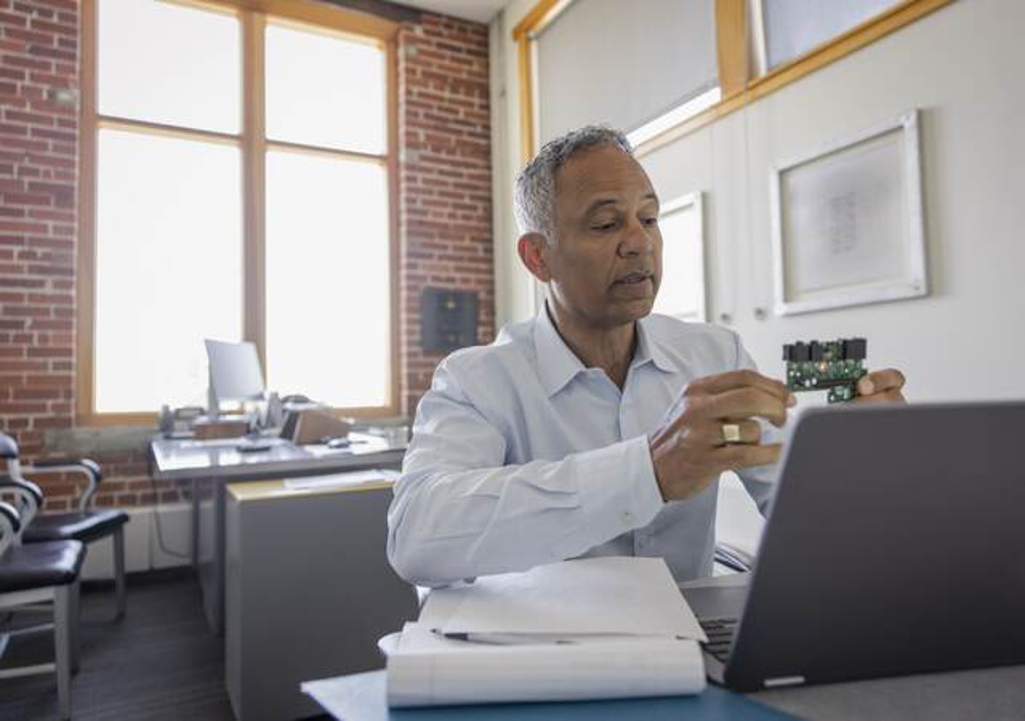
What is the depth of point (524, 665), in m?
0.518
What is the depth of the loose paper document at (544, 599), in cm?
66.9
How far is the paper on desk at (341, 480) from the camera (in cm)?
231.2
